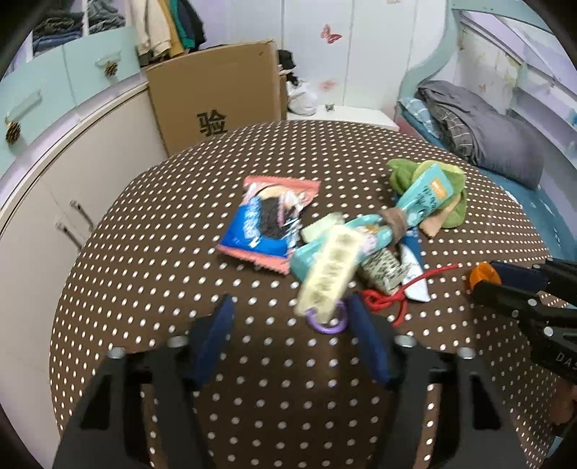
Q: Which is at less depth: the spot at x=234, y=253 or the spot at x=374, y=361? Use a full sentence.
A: When the spot at x=234, y=253 and the spot at x=374, y=361 are compared by distance to the camera, the closer is the spot at x=374, y=361.
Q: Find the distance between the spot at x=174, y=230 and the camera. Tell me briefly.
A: The spot at x=174, y=230 is at a depth of 176 millimeters.
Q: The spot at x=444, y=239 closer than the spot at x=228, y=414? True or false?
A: false
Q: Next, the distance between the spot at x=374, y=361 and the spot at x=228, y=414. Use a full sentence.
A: Measured point to point, the spot at x=374, y=361 and the spot at x=228, y=414 are 87 millimeters apart.
